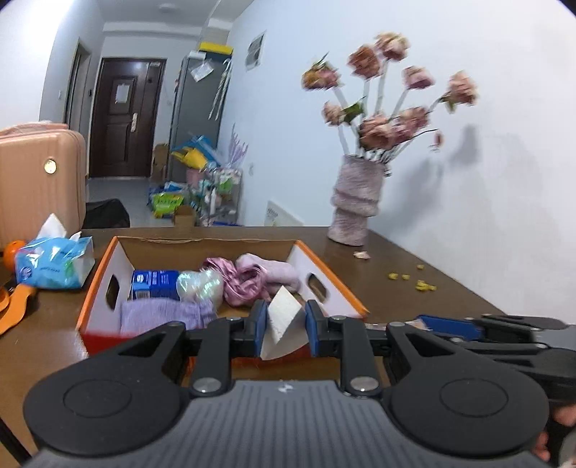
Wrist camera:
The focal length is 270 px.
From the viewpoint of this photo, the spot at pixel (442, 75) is 60.3 cm away.
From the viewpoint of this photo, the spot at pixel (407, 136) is 54.1 cm away.
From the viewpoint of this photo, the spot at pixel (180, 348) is 8.2 cm away.
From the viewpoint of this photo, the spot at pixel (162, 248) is 41.0 cm away.
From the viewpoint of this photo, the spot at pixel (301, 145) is 135.6 cm away.
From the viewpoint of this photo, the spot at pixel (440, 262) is 68.9 cm away.
